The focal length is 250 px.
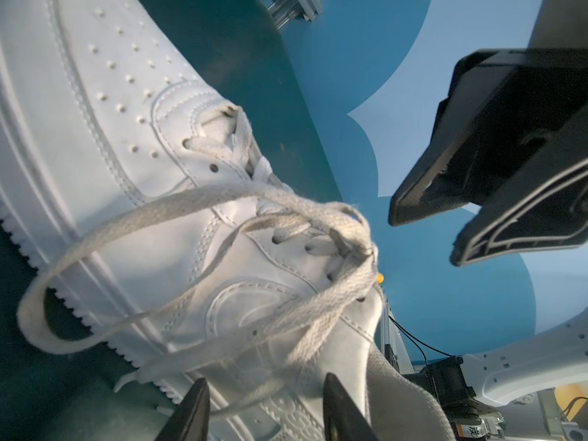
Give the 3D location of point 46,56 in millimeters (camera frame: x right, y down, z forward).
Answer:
(-83, -52, 77)

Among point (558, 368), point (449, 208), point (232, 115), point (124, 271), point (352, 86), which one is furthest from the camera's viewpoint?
point (352, 86)

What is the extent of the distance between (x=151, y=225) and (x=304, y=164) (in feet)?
1.207

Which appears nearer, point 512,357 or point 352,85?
point 512,357

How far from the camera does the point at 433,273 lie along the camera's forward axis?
72.0 cm

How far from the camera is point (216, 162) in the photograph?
106mm

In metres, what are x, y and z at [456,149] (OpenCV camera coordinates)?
(0.072, -0.029, 0.121)

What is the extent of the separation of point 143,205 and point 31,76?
0.052m

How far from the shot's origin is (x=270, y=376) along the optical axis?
91 mm

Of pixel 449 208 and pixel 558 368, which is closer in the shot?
pixel 449 208

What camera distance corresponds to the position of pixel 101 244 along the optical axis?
0.079 metres

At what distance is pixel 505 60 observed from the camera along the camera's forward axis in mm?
134

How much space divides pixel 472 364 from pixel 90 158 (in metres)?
0.565

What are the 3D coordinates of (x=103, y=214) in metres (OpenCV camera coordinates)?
(-0.068, -0.002, 0.081)

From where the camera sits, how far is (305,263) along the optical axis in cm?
10.2

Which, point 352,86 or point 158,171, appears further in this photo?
point 352,86

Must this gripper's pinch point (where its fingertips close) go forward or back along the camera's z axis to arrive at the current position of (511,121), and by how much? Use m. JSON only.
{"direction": "forward", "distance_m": 0.043}

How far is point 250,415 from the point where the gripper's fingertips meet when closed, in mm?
23

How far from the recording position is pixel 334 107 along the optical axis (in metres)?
0.646

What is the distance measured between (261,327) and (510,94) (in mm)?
148

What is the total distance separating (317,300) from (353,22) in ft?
2.228

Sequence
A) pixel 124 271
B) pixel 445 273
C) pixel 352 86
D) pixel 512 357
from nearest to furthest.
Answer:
pixel 124 271 → pixel 512 357 → pixel 352 86 → pixel 445 273

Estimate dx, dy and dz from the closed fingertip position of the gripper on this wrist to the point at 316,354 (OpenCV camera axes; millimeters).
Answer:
(19, -9, 1)

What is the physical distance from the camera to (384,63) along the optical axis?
1.975ft

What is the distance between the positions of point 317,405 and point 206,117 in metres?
0.119

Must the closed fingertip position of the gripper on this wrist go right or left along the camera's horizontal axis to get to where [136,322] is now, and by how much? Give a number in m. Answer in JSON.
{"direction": "left", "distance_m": 0.049}

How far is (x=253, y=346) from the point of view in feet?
0.286
